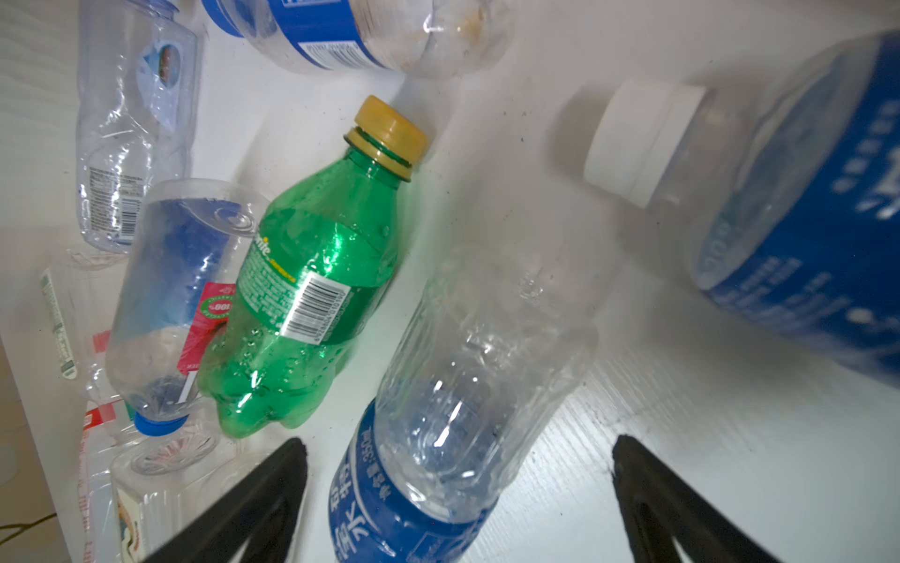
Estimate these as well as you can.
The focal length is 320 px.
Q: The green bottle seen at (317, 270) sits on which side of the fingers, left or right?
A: The answer is left.
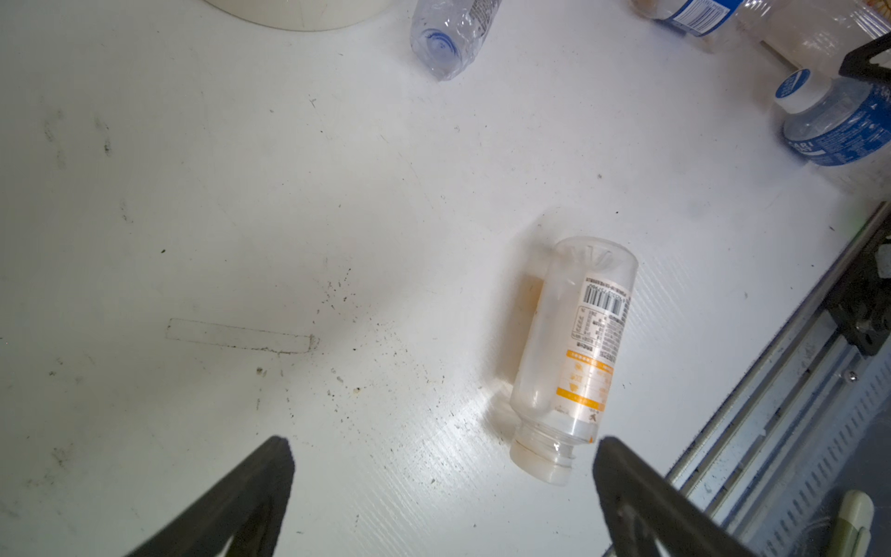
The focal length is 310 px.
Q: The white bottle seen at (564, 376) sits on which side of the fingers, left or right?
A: The answer is right.
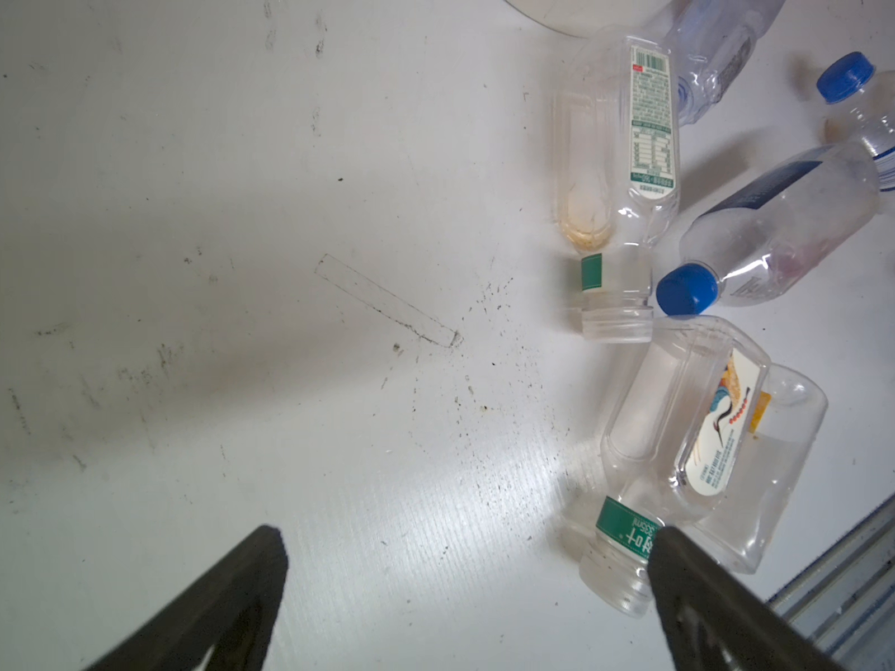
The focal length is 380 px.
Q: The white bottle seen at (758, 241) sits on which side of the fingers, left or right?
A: The answer is right.
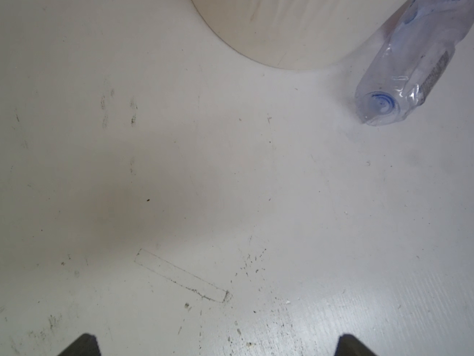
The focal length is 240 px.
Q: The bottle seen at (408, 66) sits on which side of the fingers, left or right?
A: The answer is right.
